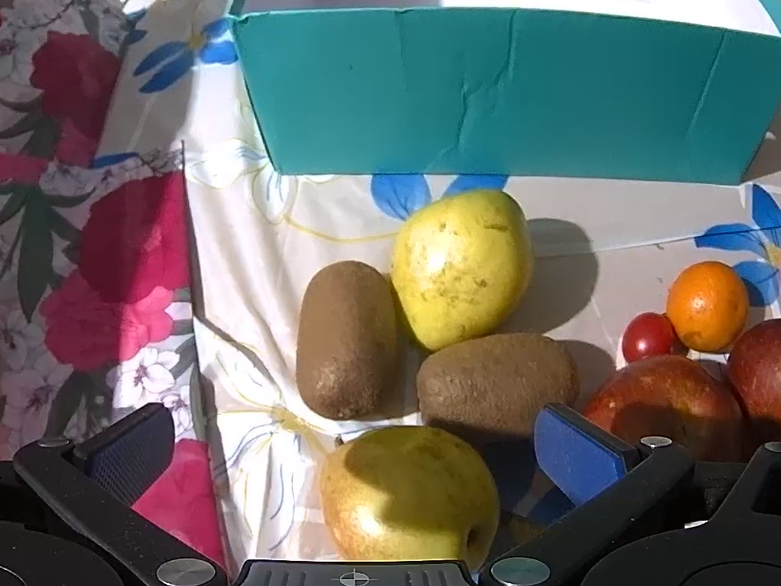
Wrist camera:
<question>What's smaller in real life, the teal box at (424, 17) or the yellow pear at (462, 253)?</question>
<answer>The yellow pear.</answer>
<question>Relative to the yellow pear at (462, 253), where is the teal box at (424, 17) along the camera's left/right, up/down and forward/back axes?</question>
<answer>0.5 in to the left, 4.0 in up, 0.2 in forward.</answer>
